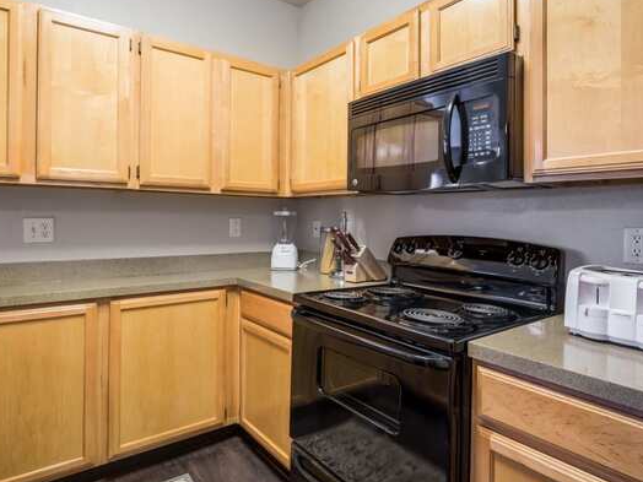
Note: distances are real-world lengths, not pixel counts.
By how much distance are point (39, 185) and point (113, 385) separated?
0.92 m

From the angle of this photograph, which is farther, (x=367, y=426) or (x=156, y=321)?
(x=156, y=321)

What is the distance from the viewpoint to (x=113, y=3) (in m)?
2.11

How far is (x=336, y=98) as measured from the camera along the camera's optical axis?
206 cm

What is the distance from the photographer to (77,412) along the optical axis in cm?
170

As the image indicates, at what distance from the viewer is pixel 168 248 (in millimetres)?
2362

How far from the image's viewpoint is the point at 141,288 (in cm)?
183

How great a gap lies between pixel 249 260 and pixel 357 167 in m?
1.11

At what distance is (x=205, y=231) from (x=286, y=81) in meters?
1.00

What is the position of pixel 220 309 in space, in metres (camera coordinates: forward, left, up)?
(2.07, 0.51, -0.34)

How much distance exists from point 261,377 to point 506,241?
122 centimetres

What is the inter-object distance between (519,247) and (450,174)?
42 cm

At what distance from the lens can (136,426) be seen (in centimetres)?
185

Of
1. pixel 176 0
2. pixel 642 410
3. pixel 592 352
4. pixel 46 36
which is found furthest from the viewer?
pixel 176 0

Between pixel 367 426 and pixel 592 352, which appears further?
pixel 367 426

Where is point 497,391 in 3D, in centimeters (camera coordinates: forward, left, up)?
(105, -43, -37)

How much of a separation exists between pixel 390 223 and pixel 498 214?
1.97 ft

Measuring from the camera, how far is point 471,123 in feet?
4.58

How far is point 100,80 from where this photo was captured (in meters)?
1.82

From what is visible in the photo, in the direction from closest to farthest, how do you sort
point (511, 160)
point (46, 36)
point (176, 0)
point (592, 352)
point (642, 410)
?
point (642, 410), point (592, 352), point (511, 160), point (46, 36), point (176, 0)

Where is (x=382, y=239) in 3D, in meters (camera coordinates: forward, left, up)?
(2.26, -0.32, 0.01)

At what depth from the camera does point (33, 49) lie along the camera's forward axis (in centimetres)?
166

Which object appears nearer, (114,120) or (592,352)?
(592,352)
